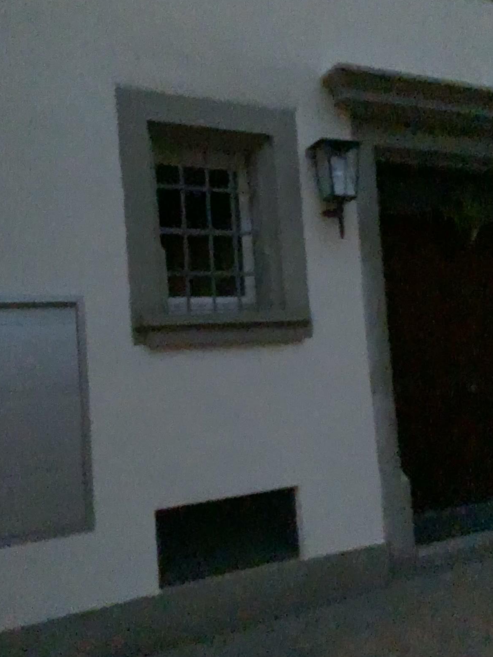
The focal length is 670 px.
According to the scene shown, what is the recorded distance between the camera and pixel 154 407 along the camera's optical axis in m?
3.09

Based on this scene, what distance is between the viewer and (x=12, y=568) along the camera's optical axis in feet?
8.97

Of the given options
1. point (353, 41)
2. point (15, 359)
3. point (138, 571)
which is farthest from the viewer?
point (353, 41)

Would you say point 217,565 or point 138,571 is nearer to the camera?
point 138,571

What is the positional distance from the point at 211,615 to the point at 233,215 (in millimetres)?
2040

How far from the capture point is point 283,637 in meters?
3.03

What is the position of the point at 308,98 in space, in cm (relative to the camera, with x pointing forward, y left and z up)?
(365, -34, 126)

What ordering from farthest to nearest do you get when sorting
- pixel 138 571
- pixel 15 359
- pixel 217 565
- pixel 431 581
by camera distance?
1. pixel 431 581
2. pixel 217 565
3. pixel 138 571
4. pixel 15 359

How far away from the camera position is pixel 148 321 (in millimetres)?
3083

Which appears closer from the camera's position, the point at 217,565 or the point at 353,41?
the point at 217,565

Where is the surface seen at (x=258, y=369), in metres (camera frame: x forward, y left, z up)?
(3.37, -0.06, -0.21)

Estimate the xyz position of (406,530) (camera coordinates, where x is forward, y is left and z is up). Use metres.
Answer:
(3.76, -0.89, -1.12)

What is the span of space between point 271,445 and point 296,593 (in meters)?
0.74

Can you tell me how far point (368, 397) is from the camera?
3687mm

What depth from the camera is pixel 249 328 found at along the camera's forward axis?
10.9 ft

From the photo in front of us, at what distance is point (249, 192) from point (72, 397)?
1.49 meters

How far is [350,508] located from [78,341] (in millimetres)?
1688

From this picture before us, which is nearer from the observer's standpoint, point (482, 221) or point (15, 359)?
point (15, 359)

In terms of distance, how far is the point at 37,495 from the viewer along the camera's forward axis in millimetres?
2808

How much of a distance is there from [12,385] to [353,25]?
2746 mm

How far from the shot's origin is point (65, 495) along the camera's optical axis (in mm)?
2870

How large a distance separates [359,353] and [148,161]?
5.00ft

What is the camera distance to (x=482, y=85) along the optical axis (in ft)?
13.8
